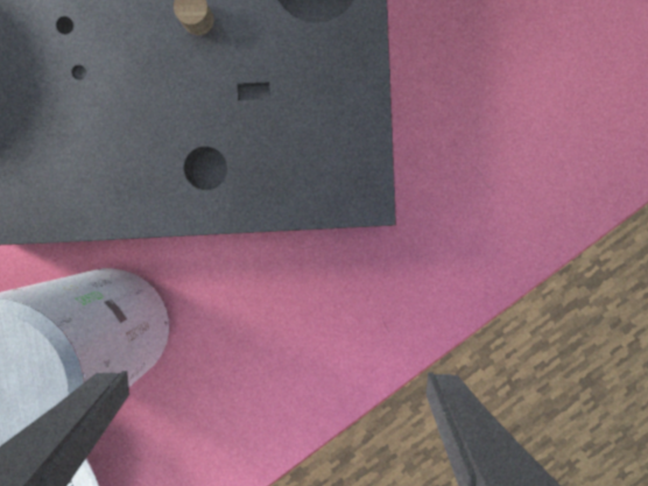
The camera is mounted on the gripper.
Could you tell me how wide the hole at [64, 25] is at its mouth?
Approx. 0.009 meters.
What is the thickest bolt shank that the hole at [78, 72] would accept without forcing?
Approx. 0.007 meters.
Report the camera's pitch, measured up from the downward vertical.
Approx. 3°.
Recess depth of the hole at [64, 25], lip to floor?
Approx. 0.009 meters.
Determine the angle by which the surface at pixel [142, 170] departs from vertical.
Approx. 90°.
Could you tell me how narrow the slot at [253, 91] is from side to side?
Approx. 0.008 meters.
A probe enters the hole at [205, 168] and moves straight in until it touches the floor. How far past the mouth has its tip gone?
Approx. 0.020 meters.
